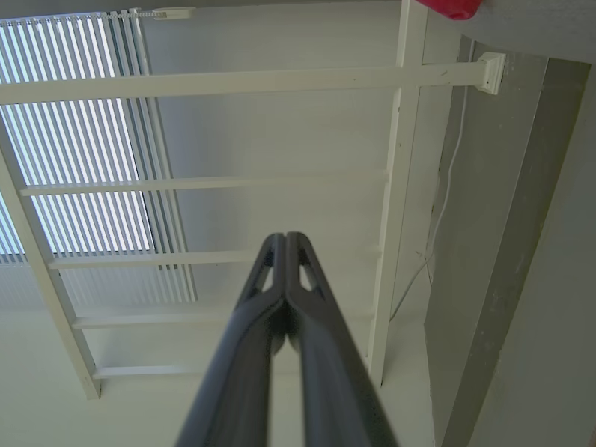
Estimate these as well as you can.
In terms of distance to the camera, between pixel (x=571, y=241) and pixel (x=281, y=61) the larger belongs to pixel (x=281, y=61).
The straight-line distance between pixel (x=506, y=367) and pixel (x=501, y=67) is 0.589m.
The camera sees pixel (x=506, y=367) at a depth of 0.783m.
